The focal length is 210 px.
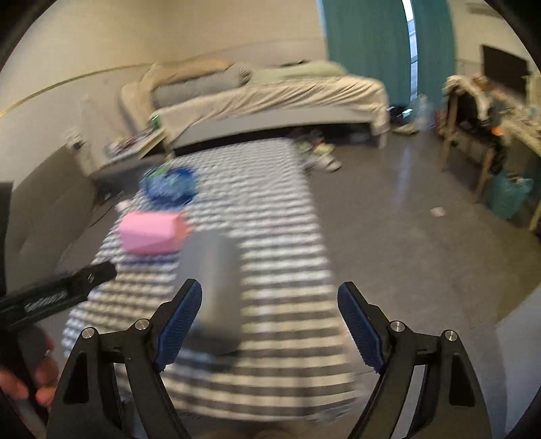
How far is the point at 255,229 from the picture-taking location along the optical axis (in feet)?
0.948

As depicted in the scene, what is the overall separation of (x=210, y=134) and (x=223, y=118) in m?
0.176

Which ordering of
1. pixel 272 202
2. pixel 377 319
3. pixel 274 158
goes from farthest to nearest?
1. pixel 274 158
2. pixel 272 202
3. pixel 377 319

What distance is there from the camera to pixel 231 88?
4.666ft

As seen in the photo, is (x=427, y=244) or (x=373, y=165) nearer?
(x=427, y=244)

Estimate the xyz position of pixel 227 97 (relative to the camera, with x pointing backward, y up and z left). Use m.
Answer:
(-1.344, 0.987, 0.333)

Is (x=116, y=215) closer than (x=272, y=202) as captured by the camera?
No

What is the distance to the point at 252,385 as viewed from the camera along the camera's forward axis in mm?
142

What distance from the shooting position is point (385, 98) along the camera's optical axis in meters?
1.280

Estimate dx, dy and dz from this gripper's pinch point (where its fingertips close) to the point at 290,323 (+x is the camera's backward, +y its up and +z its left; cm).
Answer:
(-5.4, -5.6, -1.8)

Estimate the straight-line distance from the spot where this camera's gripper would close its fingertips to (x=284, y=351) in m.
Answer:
0.084

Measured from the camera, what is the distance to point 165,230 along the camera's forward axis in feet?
0.802

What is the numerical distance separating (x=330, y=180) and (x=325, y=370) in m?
1.264

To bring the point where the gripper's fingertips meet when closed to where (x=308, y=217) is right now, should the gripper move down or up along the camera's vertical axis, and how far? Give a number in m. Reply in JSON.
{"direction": "up", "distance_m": 0.049}

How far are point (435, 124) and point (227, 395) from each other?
10.237ft

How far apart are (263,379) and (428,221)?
3.849 ft

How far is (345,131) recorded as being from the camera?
181.6 cm

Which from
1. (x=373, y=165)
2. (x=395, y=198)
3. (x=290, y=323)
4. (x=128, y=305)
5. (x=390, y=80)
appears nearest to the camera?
(x=290, y=323)

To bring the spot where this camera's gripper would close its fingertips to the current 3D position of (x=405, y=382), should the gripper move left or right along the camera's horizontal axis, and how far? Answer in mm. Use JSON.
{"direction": "right", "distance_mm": 40}

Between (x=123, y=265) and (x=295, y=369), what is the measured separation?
0.287m

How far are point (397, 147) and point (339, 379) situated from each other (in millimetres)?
2056

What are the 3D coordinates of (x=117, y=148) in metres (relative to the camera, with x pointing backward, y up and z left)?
(-1.032, 0.520, 1.017)

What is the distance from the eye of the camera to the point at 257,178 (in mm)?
392

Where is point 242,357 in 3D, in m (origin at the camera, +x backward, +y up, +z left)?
(-0.163, -0.120, 0.026)

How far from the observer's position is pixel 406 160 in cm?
139.8

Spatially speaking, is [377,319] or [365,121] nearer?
[377,319]

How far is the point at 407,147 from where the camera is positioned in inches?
62.38
